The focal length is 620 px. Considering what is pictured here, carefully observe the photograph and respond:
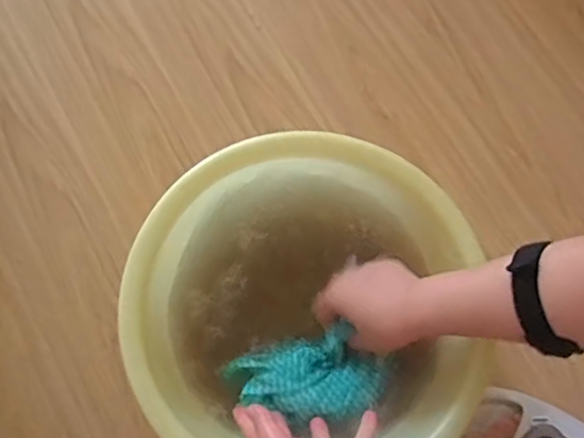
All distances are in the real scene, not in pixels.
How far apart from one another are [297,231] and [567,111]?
0.361 meters

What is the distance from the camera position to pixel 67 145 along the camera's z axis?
67.8 cm

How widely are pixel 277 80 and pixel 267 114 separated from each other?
0.146ft

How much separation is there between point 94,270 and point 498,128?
47.8 cm

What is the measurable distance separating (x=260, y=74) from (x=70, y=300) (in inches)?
12.95

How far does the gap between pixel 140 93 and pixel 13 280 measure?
250 mm

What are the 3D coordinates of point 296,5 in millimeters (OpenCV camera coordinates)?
(5, -255, 748)

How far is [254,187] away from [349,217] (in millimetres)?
100

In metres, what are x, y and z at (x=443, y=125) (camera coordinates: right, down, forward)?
(0.172, -0.106, 0.716)

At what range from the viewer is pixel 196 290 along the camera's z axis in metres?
0.605

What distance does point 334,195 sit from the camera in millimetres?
630

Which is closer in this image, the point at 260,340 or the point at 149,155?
the point at 260,340

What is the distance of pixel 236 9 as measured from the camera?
0.742 metres

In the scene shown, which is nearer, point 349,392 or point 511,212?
point 349,392

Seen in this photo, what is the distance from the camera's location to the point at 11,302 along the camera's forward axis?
62.9 centimetres

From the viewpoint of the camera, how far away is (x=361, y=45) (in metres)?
0.737

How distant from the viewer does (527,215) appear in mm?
688

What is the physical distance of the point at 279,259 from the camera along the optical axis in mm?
606

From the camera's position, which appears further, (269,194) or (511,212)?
(511,212)

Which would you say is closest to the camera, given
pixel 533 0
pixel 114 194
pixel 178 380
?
pixel 178 380

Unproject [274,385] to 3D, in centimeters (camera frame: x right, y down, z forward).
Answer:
(-1.6, 15.8, 58.2)

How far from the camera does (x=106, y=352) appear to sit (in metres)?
0.624

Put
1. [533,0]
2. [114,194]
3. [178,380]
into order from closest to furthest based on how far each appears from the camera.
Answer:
[178,380], [114,194], [533,0]
